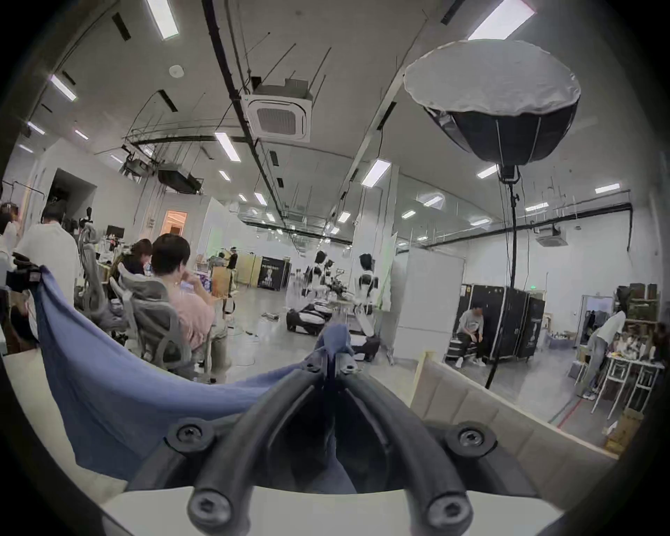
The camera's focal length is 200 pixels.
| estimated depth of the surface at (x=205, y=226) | 5.77 m. |
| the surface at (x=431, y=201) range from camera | 6.61 m. |
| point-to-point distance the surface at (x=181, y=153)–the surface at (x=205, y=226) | 3.02 m. |
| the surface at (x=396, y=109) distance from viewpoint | 3.47 m. |
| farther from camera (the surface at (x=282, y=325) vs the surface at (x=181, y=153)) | The surface at (x=181, y=153). |
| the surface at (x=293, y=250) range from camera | 7.63 m. |
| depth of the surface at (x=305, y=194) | 8.08 m. |
